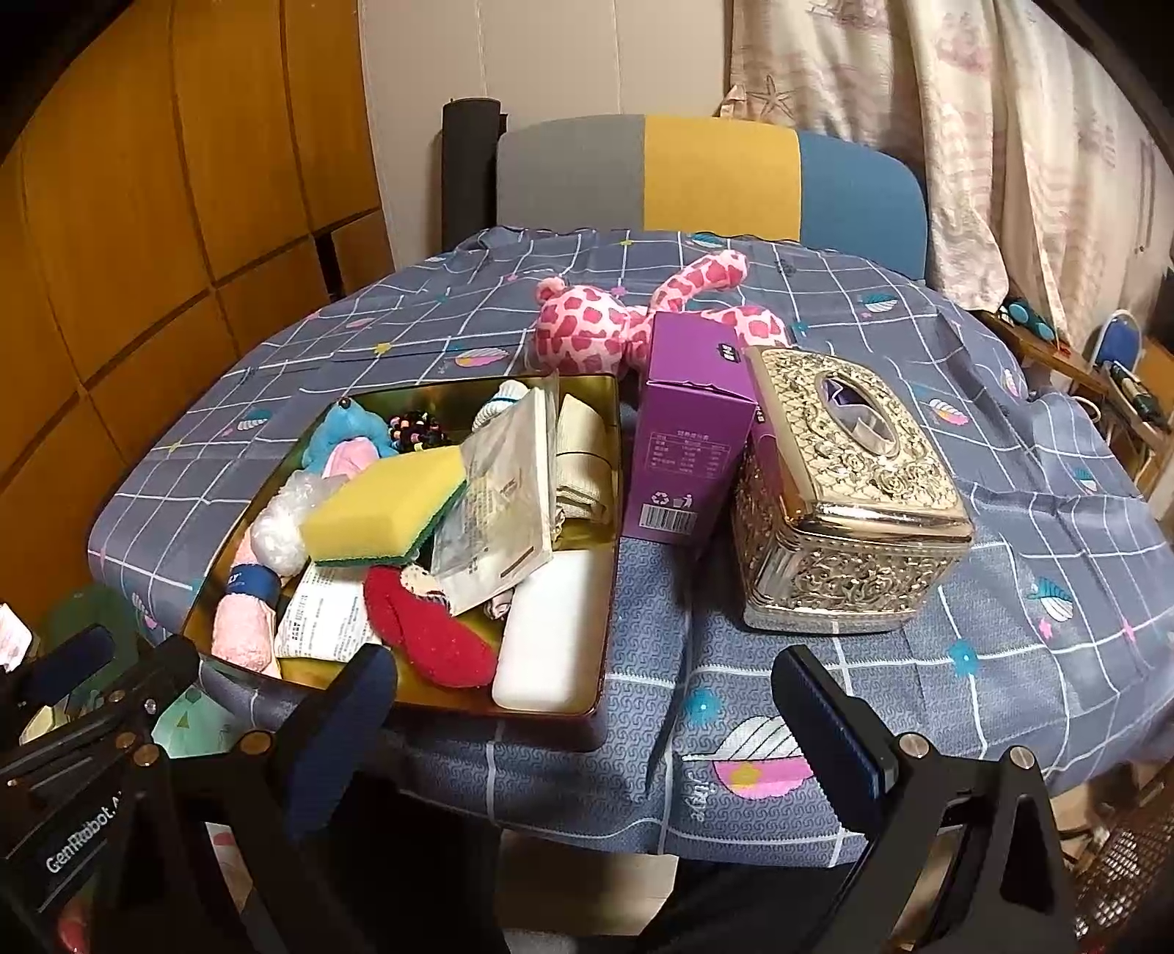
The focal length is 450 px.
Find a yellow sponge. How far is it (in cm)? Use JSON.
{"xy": [389, 508], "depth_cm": 21.8}
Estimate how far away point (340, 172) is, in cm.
90.0
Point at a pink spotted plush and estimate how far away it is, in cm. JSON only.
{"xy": [585, 332], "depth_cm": 36.3}
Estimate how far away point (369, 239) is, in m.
1.139
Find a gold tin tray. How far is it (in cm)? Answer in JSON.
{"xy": [454, 402], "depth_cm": 38.5}
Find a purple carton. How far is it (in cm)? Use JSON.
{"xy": [698, 405], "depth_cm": 22.1}
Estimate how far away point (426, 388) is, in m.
0.378
